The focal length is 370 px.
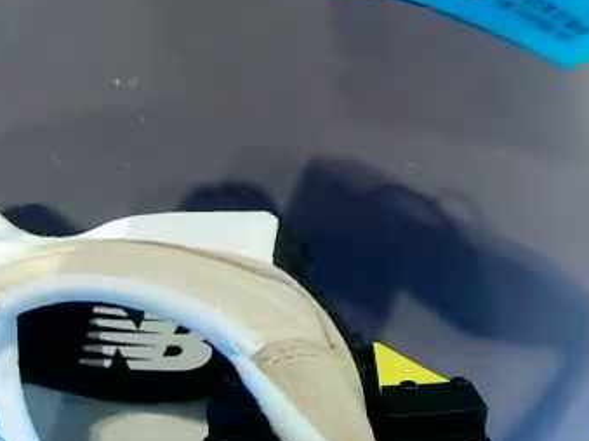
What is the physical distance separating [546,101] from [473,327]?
0.289 metres

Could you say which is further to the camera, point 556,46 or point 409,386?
point 556,46

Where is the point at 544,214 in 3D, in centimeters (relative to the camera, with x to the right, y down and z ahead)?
(27.8, -0.6, 34.0)

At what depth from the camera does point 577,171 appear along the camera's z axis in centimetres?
36.5

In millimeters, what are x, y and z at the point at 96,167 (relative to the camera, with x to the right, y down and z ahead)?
(-139, -35, 225)

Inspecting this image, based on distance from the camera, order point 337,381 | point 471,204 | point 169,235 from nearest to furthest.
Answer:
point 337,381, point 169,235, point 471,204

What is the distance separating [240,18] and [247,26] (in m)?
0.010

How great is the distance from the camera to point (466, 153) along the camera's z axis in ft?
1.011

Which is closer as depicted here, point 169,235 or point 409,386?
point 409,386

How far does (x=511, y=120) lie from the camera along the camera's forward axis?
12.95 inches

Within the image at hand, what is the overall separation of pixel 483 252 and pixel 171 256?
1.014 ft

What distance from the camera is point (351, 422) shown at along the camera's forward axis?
7.0 cm

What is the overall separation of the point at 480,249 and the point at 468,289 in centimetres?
4.0

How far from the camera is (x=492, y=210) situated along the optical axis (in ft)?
1.035

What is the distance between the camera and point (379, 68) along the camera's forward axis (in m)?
0.286

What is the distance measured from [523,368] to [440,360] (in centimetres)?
13.5

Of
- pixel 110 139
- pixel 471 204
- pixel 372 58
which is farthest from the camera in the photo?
pixel 471 204

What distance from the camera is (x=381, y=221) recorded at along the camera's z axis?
0.281 meters

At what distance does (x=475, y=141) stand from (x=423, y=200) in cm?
8.9

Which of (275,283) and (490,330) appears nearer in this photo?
(275,283)

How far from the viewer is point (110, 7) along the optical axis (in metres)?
0.225

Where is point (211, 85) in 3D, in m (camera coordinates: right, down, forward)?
(-0.063, -0.096, 0.248)

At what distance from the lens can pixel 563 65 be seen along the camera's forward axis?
14.12 inches
